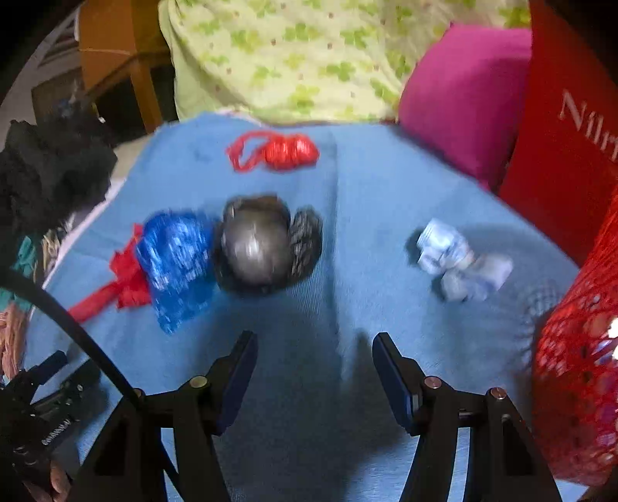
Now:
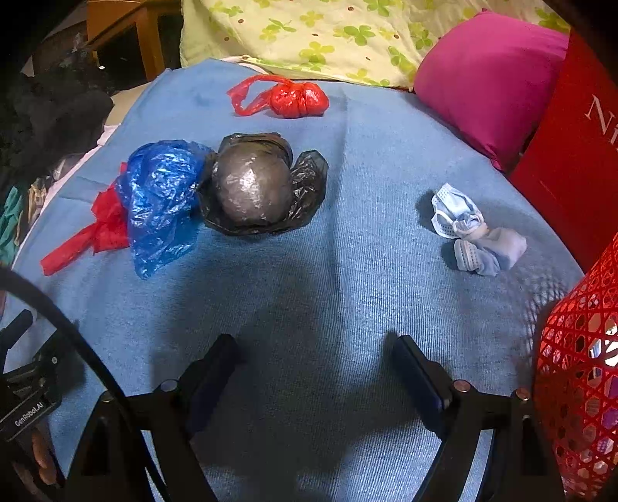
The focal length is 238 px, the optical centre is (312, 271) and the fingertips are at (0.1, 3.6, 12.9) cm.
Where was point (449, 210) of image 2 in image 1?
[436, 245]
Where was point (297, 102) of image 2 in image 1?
[290, 157]
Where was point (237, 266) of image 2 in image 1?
[251, 320]
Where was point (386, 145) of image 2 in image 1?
[376, 188]
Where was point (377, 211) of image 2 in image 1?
[370, 257]
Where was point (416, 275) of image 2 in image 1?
[408, 312]
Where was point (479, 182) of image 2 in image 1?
[466, 208]
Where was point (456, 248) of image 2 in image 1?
[445, 280]
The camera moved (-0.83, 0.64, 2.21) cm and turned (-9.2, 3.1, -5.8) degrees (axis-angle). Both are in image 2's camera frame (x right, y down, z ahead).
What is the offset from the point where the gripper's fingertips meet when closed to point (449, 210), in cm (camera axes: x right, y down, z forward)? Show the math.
Same point in image 1: (436, 245)
Lens distortion: too large to triangulate
Depth by eye ~ 14.3 cm
Right of the camera ~ 9.6 cm
Down from the camera ~ -4.3 cm
Offset = (right, down, depth) - fingertips = (9.6, -4.3, 14.3) - (0.1, 3.6, 12.9) = (9.5, -7.9, 1.4) cm
Would the fingertips close on that exact spot? no
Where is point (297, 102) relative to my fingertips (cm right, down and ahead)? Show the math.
Same point in image 1: (290, 157)
Lens distortion: too large to triangulate
Depth by eye ~ 23.6 cm
Right of the camera ~ -1.8 cm
Down from the camera ~ -20.7 cm
Offset = (right, down, depth) - fingertips = (-1.8, -20.7, 23.6) - (0.1, 3.6, 12.9) = (-1.9, -24.3, 10.7) cm
Would the fingertips close on that exact spot? no
